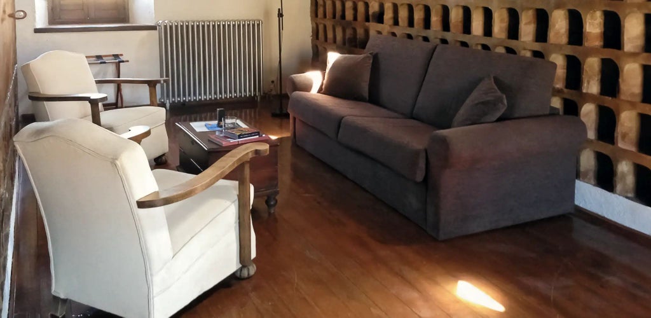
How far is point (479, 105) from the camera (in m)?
3.48
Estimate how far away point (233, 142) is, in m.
3.68
